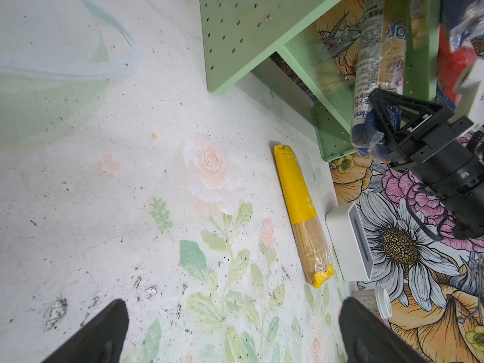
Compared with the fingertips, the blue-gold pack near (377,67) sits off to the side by 19.7 cm to the right.
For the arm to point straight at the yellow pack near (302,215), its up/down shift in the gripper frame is 14.9 cm down.
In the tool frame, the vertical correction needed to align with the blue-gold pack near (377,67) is 9.2 cm up.
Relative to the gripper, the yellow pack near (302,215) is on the right.
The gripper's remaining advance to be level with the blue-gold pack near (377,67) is 27.0 cm.
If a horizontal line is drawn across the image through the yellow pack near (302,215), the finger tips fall below it.
